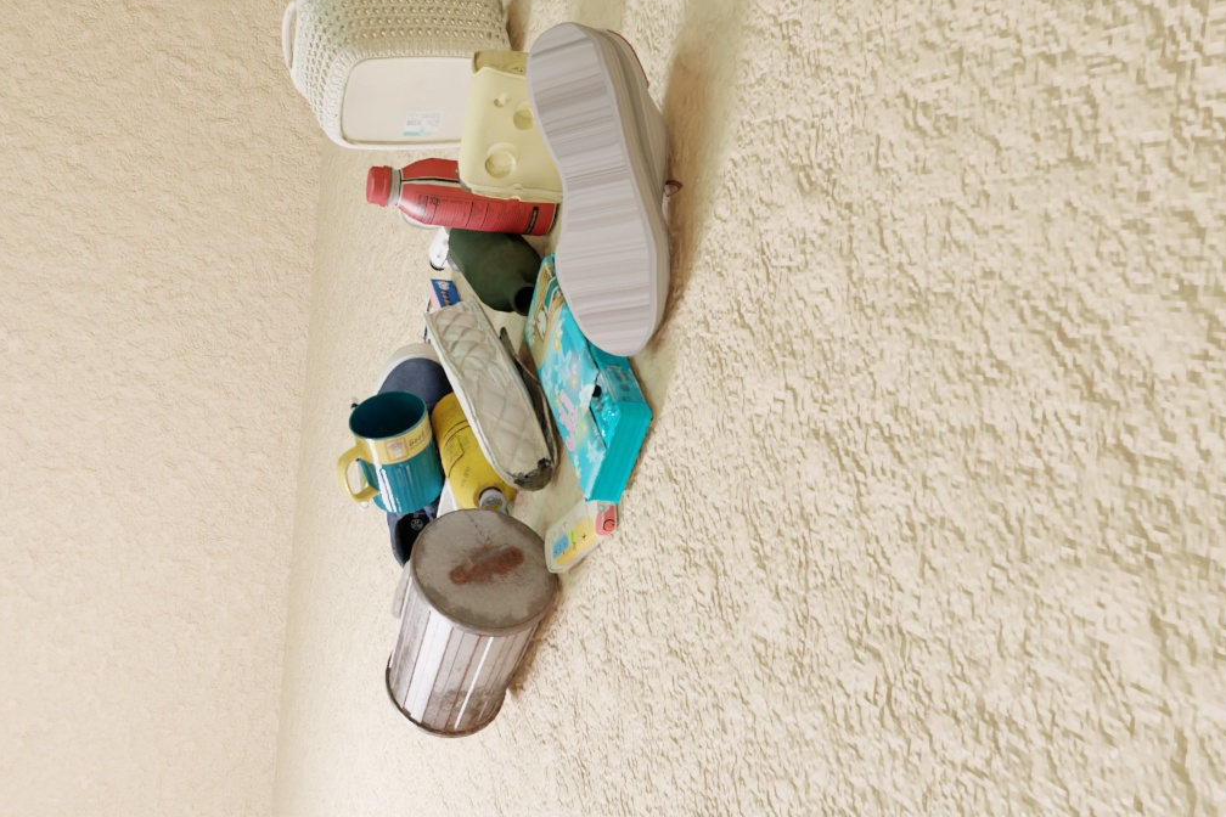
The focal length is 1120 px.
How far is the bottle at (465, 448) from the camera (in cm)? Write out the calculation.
Edges: (438, 401), (508, 512)
Real size ~ 13.3 cm
Size in the image = sqrt((508 - 438)**2 + (512 - 401)**2) = 131 px
Distance = focal length * real size / size in the image = 1120 * 13.3 / 131 = 113.7 cm
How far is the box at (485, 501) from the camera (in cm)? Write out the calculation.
Edges: (391, 608), (508, 497)
Real size ~ 16.7 cm
Size in the image = sqrt((508 - 391)**2 + (608 - 497)**2) = 161 px
Distance = focal length * real size / size in the image = 1120 * 16.7 / 161 = 116.2 cm
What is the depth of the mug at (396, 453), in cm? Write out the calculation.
Edges: (390, 390), (390, 513)
Real size ~ 12.9 cm
Size in the image = 513 - 390 = 123 px
Distance = focal length * real size / size in the image = 1120 * 12.9 / 123 = 117.5 cm
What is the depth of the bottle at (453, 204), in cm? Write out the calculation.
Edges: (365, 189), (558, 205)
Real size ~ 18.1 cm
Size in the image = sqrt((558 - 365)**2 + (205 - 189)**2) = 194 px
Distance = focal length * real size / size in the image = 1120 * 18.1 / 194 = 104.5 cm
